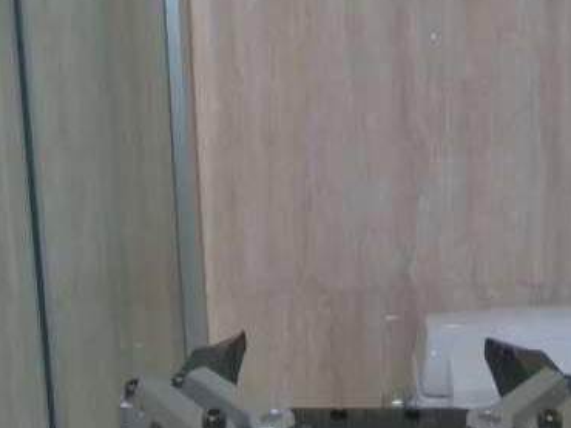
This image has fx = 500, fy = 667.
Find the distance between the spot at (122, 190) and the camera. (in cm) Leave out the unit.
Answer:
73.0
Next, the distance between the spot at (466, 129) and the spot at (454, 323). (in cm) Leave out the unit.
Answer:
23.6
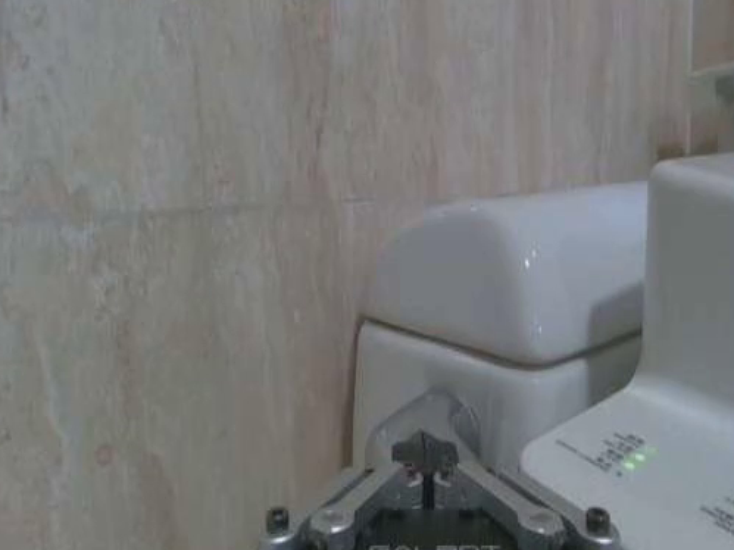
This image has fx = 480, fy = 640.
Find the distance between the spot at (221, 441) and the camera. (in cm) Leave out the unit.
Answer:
25.9
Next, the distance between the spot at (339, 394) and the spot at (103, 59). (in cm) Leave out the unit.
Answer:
18.4
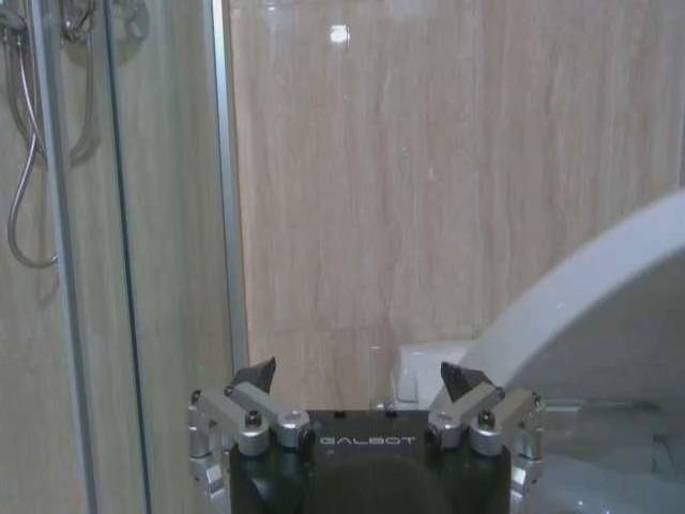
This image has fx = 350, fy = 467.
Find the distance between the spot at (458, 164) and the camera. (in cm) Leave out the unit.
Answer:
78.4
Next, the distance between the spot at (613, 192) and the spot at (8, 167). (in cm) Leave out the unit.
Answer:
139.5
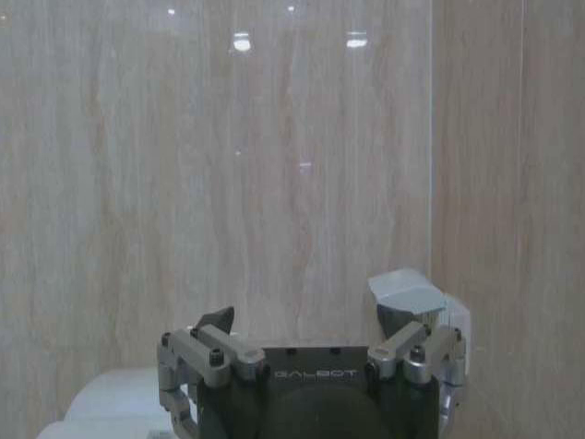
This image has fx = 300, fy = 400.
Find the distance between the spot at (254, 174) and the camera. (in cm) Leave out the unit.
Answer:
59.6
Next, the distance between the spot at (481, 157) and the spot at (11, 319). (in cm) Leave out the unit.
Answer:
90.7
